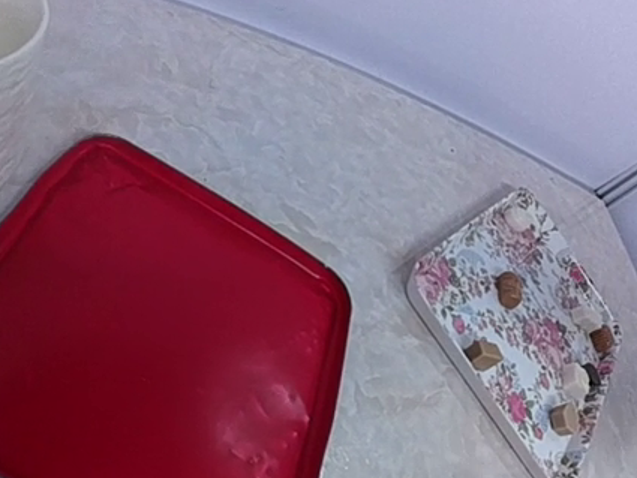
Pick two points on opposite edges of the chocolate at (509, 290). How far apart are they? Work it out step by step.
Actual size ~ 3.3 cm
Endpoints: (506, 271), (513, 308)
Apparent size = sqrt((513 - 506)**2 + (308 - 271)**2) = 38 px
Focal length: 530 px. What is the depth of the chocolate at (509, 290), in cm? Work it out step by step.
Depth = focal length * actual size / apparent size = 530 * 3.3 / 38 = 46.0 cm
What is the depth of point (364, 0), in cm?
45.2
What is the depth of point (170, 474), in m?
0.215
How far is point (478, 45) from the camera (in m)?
0.532
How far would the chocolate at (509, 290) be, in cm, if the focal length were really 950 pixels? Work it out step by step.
Depth = focal length * actual size / apparent size = 950 * 3.3 / 38 = 82.5 cm
